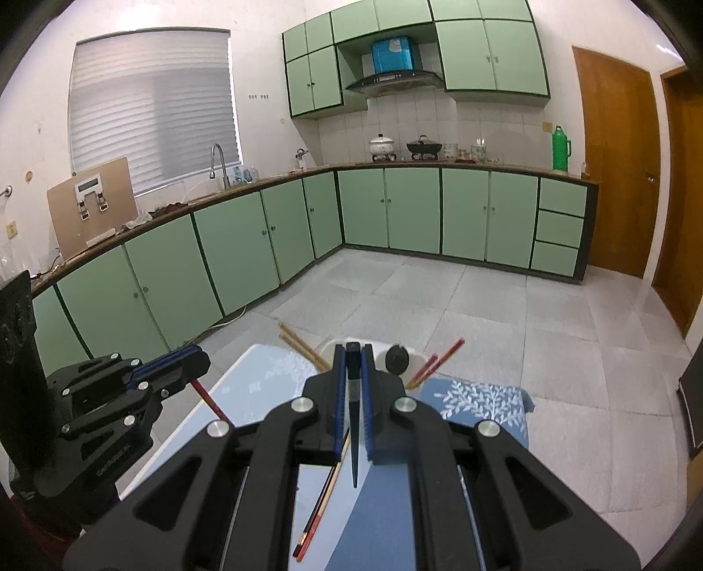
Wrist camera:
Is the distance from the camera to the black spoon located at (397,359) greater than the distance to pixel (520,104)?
No
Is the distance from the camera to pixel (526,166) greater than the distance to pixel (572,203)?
Yes
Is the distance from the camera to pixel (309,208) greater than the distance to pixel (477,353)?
Yes
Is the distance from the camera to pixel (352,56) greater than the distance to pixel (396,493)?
Yes
